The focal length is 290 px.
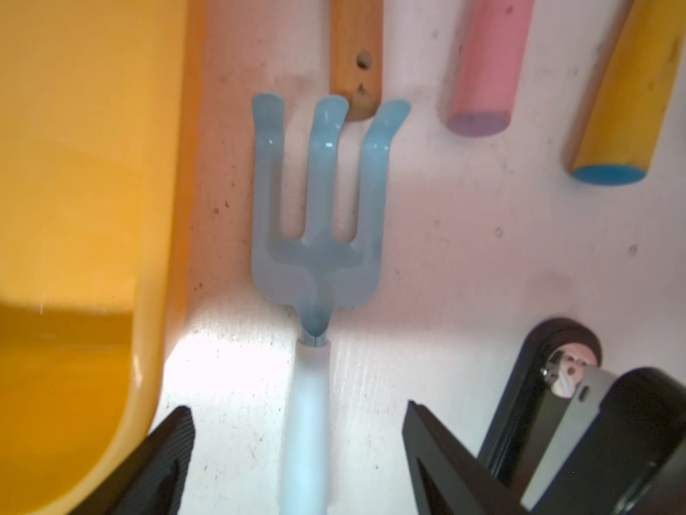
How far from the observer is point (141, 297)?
7.3 centimetres

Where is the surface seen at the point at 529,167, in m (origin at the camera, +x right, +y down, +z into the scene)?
(0.097, -0.044, 0.167)

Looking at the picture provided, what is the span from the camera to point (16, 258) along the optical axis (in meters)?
0.12

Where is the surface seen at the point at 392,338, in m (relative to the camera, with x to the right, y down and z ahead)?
(0.025, 0.041, 0.162)

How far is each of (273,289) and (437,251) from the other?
0.09 metres

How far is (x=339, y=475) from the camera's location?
0.17 m

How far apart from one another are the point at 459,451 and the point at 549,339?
4.92 inches

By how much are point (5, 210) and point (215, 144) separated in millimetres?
102

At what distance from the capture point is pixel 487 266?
16.9 cm

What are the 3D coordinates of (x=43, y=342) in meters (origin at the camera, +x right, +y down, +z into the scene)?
(-0.145, 0.038, 0.120)

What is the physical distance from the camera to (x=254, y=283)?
14.2 cm

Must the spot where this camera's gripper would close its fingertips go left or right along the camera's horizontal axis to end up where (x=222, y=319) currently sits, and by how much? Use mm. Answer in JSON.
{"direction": "left", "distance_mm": 50}

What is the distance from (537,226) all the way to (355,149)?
0.11m

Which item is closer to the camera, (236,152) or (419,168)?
(236,152)

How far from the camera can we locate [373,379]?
163 mm

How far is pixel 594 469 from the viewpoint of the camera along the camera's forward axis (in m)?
0.13

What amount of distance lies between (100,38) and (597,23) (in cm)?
24.2

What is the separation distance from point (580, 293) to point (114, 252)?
248 millimetres

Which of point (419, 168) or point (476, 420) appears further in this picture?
point (476, 420)

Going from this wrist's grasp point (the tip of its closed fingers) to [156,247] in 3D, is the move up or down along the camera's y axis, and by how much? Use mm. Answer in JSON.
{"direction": "up", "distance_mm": 53}

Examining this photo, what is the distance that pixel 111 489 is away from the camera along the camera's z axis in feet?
0.18

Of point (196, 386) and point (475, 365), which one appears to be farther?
point (475, 365)

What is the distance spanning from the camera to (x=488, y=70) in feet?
0.46

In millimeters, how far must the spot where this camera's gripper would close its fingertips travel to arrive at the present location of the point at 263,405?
69

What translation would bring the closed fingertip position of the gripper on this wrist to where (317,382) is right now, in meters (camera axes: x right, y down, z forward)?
(-0.002, 0.011, 0.058)
